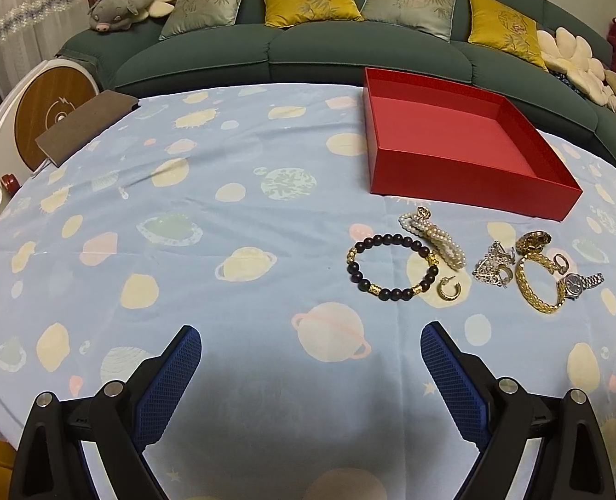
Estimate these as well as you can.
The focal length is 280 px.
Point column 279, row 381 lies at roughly 15.6 centimetres from the camera.
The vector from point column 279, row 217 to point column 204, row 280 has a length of 8.1 centimetres.
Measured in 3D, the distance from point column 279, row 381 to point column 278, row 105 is 35.5 centimetres.
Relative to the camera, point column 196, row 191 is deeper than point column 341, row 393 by 11.0 centimetres.
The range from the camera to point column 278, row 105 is 36.9 centimetres.
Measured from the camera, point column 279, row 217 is 23.6 centimetres away.
